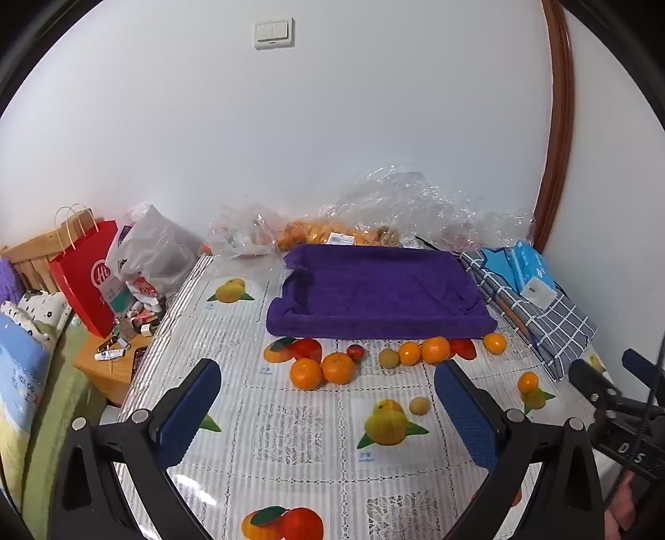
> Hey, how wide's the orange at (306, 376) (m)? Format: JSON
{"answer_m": 0.041}
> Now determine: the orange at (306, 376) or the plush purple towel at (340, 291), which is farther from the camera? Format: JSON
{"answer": "plush purple towel"}
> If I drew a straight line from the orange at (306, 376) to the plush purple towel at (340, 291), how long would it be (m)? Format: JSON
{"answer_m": 0.195}
